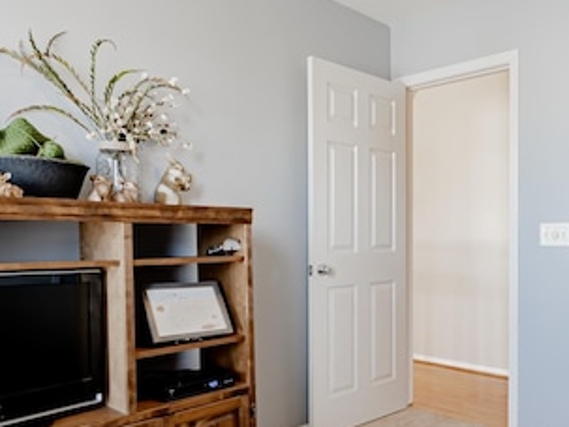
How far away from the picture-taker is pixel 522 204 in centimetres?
284

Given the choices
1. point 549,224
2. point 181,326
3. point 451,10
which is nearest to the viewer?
point 181,326

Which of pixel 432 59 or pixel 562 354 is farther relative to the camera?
pixel 432 59

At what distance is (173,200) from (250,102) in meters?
0.77

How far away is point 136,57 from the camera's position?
266cm

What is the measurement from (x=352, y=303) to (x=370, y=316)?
0.59 feet

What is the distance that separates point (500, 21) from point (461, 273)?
2209mm

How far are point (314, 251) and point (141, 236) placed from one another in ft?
2.95

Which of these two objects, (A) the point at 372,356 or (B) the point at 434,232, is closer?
(A) the point at 372,356

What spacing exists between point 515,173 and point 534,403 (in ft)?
4.14

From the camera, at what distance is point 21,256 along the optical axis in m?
2.29

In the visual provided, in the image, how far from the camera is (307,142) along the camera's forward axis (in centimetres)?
322

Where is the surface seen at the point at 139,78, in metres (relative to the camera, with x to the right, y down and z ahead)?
(-0.60, -0.58, 2.67)

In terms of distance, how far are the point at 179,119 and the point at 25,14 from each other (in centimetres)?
68

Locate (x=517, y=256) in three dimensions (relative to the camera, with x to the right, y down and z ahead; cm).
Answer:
(128, 23, 285)

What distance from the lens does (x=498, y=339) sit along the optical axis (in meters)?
4.17

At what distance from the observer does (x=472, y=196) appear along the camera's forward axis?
14.6 feet

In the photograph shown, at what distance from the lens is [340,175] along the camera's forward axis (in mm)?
3178

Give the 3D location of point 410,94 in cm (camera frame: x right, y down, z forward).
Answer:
(84, -78, 360)

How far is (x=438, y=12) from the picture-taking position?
11.0ft

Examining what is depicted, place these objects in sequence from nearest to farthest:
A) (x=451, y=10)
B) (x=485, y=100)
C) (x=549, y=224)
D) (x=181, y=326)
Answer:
(x=181, y=326) < (x=549, y=224) < (x=451, y=10) < (x=485, y=100)

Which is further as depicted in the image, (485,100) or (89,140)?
(485,100)

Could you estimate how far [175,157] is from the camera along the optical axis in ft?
8.96
